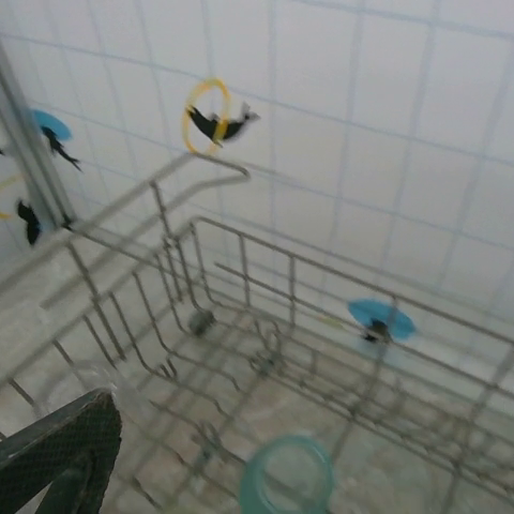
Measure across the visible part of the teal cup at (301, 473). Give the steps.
Real size ≈ 6.4 cm
Edge pixels: (243, 473), (333, 473)
Apparent size = 333 − 243 = 90 px
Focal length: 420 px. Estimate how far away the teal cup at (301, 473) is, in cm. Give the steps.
Distance from the camera = focal length × real size / apparent size = 420 × 6.4 / 90 = 29.9 cm
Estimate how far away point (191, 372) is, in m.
0.497
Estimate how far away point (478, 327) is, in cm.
45.1
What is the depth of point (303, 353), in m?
0.524
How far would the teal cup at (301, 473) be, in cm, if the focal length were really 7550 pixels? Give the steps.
Distance from the camera = focal length × real size / apparent size = 7550 × 6.4 / 90 = 536.9 cm
